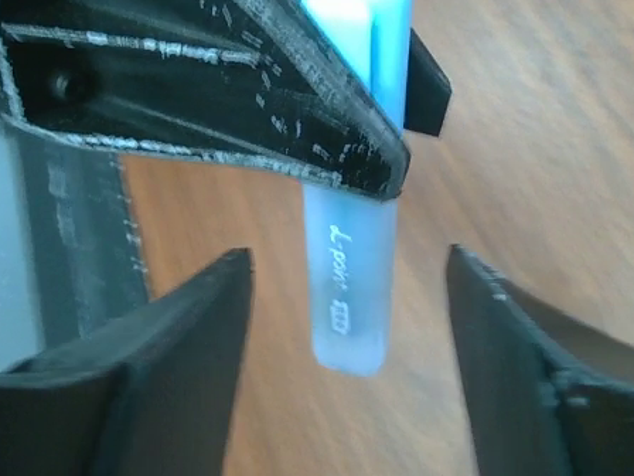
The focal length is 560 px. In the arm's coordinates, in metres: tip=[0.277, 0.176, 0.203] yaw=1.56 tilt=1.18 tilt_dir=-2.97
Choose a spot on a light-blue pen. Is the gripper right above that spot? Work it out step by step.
Light-blue pen: at (353, 255)
Where the gripper would land: (347, 259)
Gap right in the picture: about 0.009 m
Gap up in the picture: about -0.002 m
Picture right, in the arm's axes = (cos(yaw), sin(yaw)) = (cos(1.56), sin(1.56)) = (0.011, 1.000)
Picture up, in the arm's axes = (-sin(yaw), cos(yaw)) = (-1.000, 0.011)
Move = gap right * picture right + gap up * picture up = 0.009 * (0.011, 1.000) + (-0.002) * (-1.000, 0.011) = (0.002, 0.009) m
Goal = tip + move = (0.277, 0.176) + (0.002, 0.009) = (0.279, 0.185) m
Length of the move = sqrt(0.002^2 + 0.009^2) = 0.009 m
Lined up (within 0.02 m)? 0.009 < 0.02, so yes
